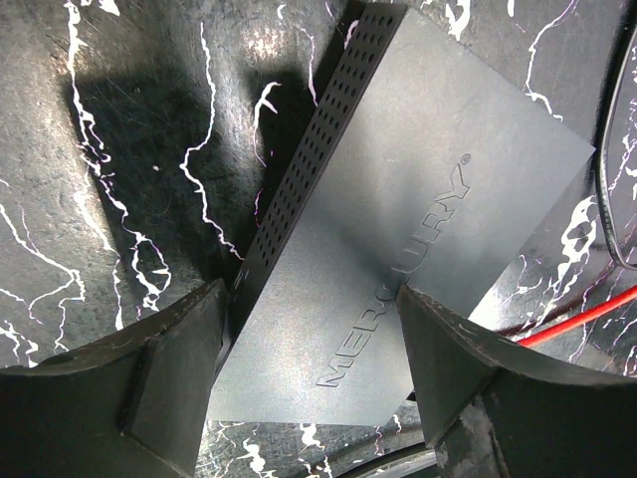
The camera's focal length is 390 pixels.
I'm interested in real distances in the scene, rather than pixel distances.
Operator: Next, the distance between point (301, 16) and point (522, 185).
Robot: approximately 9.6 centimetres
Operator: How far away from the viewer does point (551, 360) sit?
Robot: approximately 7.9 centimetres
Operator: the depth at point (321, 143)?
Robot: approximately 11.9 centimetres
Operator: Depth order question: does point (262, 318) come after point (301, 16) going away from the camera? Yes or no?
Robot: yes
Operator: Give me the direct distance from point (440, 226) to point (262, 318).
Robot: approximately 7.1 centimetres
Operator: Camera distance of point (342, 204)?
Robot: approximately 12.2 centimetres
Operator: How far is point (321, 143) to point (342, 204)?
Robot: approximately 2.0 centimetres
